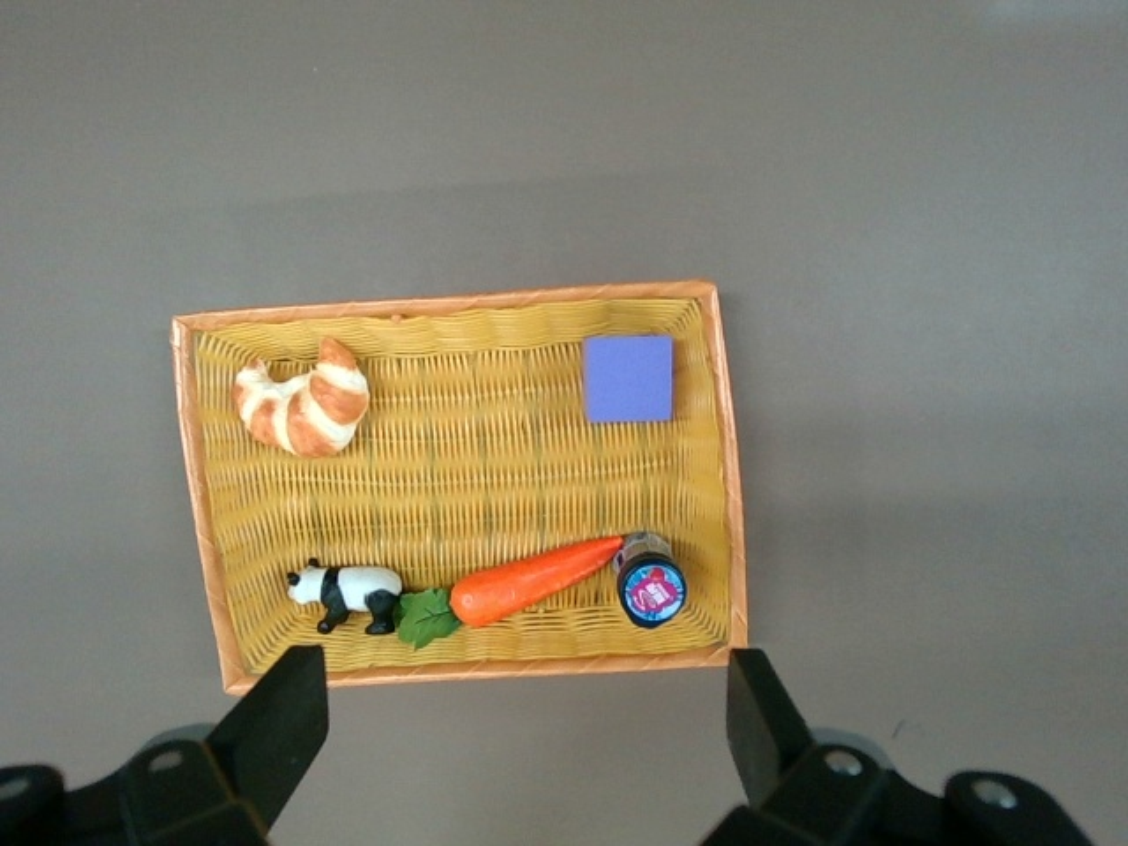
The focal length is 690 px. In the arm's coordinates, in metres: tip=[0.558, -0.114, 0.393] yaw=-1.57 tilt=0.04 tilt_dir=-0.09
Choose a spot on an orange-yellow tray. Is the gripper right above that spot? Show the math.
Orange-yellow tray: pixel (730, 457)
Going straight down, the gripper lands at: (556, 486)
Gap right in the picture ≈ 0.126 m
Gap up in the picture ≈ 0.027 m
Picture right, in the arm's axes = (cos(yaw), sin(yaw)) = (cos(-1.57), sin(-1.57)) = (0.001, -1.000)
Picture up, in the arm's axes = (-sin(yaw), cos(yaw)) = (1.000, 0.001)
Move = gap right · picture right + gap up · picture up = 0.126 · (0.001, -1.000) + 0.027 · (1.000, 0.001) = (0.027, -0.126) m
Target = tip + move = (0.558, -0.114) + (0.027, -0.126) = (0.585, -0.240) m
Distance to move = √(0.027² + (-0.126)²) = 0.129 m
Lined up (within 0.02 m)? 0.129 ≥ 0.02, so no
